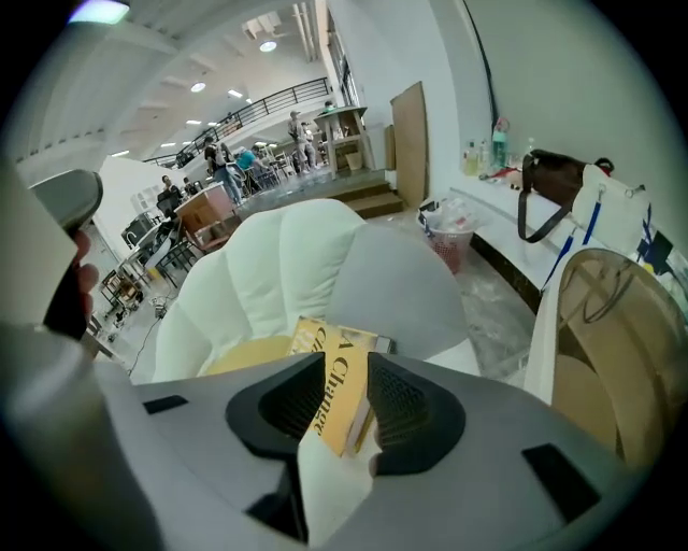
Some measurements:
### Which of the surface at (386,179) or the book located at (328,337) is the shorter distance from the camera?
The book located at (328,337)

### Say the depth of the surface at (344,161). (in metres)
About 2.401 m

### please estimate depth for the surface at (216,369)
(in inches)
About 14.8 in

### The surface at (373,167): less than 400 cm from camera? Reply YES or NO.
YES

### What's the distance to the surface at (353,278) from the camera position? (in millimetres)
About 303 mm

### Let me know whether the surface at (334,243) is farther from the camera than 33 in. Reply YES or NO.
NO

